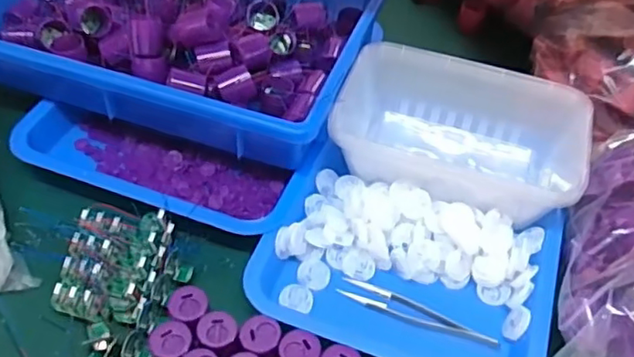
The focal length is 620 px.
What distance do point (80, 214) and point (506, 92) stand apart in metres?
0.395

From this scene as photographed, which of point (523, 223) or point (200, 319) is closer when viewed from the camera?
point (200, 319)

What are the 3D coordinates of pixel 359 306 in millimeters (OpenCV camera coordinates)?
(33, 99, 479)

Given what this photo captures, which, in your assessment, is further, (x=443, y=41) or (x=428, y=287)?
(x=443, y=41)

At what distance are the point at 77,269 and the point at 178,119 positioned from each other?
14.7 centimetres

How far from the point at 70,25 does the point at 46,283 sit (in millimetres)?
231

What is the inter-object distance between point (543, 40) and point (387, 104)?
18.5 cm

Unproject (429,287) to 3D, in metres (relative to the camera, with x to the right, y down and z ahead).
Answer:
(0.091, 0.088, 0.499)

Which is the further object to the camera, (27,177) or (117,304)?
(27,177)

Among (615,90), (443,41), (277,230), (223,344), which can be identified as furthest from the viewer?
(443,41)

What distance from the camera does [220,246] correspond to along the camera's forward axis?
1.665 ft

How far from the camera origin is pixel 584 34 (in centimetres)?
58.9

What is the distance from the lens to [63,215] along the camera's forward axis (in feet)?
1.620

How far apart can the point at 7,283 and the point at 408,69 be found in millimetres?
395

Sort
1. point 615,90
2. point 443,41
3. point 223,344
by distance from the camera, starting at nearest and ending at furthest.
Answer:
point 223,344 < point 615,90 < point 443,41

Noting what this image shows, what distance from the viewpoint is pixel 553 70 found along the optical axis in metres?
0.607

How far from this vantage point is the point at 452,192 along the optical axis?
20.98 inches

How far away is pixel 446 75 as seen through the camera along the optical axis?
1.950 feet

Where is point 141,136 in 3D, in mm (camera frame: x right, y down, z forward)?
(-168, -40, 592)

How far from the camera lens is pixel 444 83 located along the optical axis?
0.598m

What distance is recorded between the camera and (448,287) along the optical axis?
499 mm

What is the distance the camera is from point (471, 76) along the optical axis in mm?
588

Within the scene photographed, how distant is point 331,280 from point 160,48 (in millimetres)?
253
